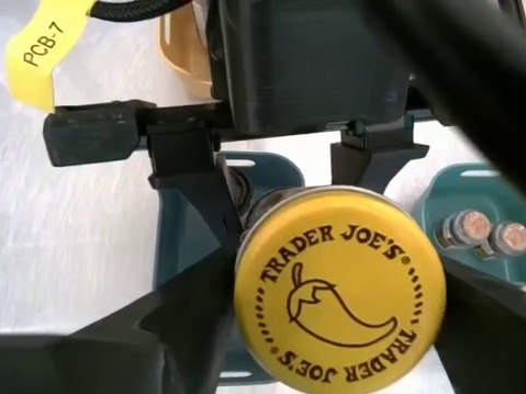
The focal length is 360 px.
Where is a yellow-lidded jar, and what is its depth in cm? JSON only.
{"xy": [340, 278], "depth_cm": 8.1}
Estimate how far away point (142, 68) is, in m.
0.45
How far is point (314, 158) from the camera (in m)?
0.44
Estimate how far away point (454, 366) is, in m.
0.08
